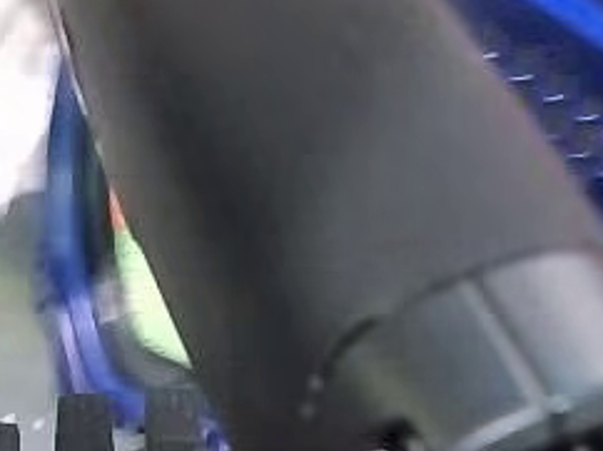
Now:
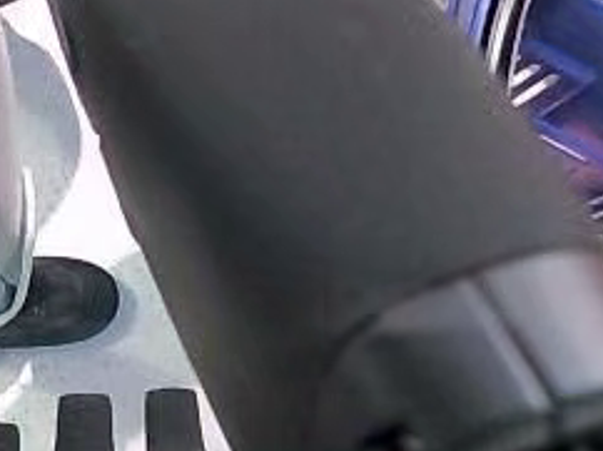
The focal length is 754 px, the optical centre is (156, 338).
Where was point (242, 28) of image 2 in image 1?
moved
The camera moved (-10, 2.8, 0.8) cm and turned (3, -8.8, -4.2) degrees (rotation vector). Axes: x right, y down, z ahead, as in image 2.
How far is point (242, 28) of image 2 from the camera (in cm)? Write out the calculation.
In image 1: it moved, so can't triangulate
Depth ≈ 7.2 cm
